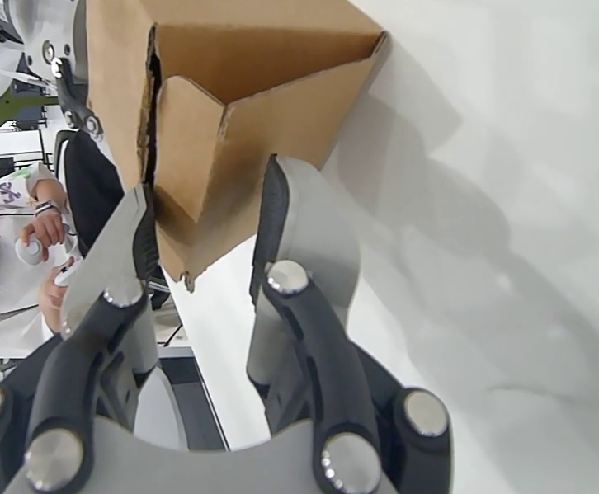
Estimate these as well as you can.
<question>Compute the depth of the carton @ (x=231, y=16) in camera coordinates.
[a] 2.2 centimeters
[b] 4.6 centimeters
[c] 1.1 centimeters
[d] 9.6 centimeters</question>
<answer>d</answer>
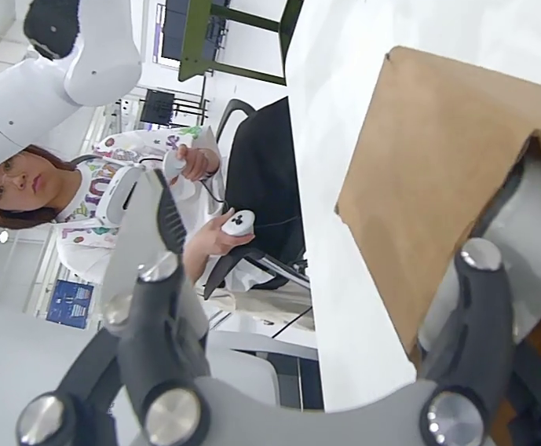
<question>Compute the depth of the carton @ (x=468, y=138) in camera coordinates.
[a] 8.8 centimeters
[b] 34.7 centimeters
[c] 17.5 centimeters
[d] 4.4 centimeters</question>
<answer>a</answer>
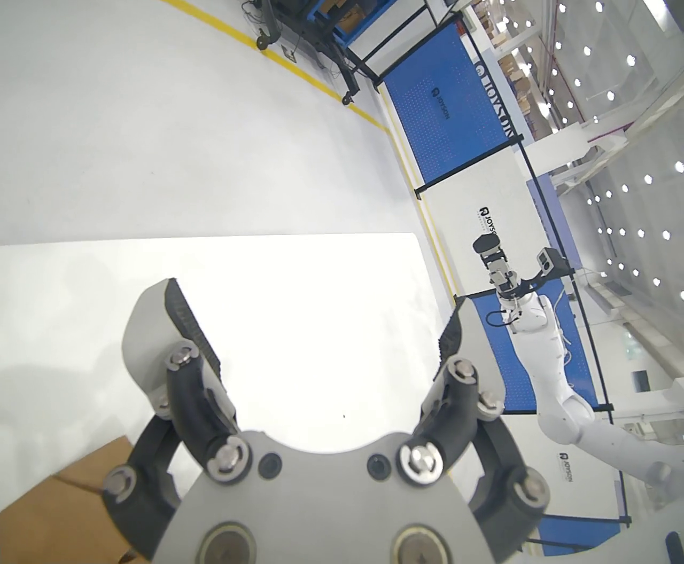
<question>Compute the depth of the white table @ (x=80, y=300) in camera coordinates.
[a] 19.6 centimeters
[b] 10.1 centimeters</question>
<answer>a</answer>
